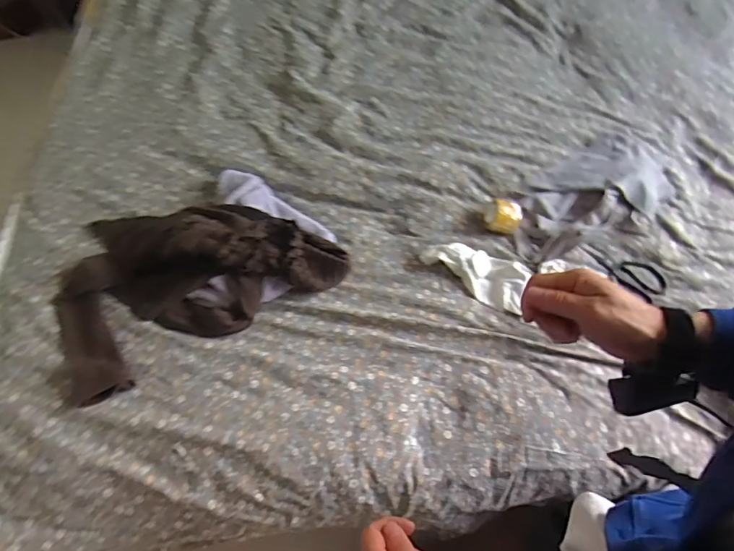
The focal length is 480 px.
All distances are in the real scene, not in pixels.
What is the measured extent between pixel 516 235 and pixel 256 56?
2.669 feet

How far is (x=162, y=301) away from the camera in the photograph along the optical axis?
895mm

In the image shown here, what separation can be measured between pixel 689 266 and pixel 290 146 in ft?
2.805

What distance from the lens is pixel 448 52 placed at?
121.6 cm

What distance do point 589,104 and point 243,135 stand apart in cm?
81.5

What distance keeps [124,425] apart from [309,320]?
346 millimetres

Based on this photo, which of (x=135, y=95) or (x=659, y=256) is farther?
(x=135, y=95)

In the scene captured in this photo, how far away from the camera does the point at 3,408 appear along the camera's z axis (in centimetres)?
78.3

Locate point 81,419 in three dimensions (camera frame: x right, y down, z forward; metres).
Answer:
(-0.465, 0.235, 0.777)

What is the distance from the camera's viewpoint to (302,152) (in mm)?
1050

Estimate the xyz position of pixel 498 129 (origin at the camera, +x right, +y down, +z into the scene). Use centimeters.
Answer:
(29.9, -33.2, 107.9)

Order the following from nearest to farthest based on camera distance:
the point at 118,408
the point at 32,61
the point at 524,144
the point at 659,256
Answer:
the point at 118,408
the point at 659,256
the point at 524,144
the point at 32,61

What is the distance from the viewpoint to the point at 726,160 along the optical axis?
1.040m

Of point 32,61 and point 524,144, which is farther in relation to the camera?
point 32,61

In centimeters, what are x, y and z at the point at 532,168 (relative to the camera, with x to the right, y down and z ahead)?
(35.6, -22.9, 102.1)

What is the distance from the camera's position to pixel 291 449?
762mm

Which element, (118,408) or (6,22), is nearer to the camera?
(118,408)

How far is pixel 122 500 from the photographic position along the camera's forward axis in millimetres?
759

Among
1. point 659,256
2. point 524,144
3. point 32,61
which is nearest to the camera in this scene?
point 659,256

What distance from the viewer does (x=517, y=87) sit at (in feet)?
3.722

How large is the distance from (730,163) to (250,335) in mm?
1076

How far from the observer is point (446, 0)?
4.293 ft

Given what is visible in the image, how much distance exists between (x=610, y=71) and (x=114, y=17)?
1293 mm
